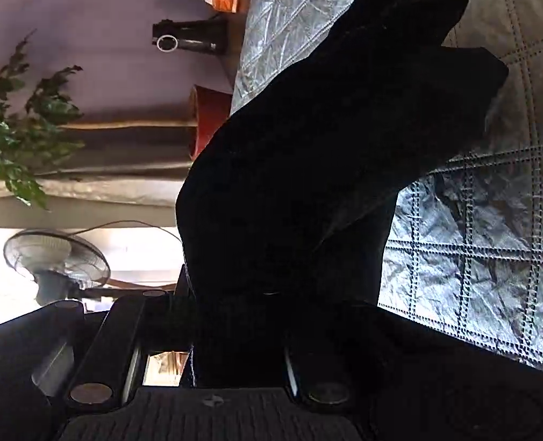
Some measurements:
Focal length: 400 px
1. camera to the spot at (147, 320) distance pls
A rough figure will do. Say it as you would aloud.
Eighty-seven millimetres.
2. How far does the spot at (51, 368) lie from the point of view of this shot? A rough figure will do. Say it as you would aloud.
Sixty millimetres.
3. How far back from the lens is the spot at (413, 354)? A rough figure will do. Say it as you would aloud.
Seventy millimetres.
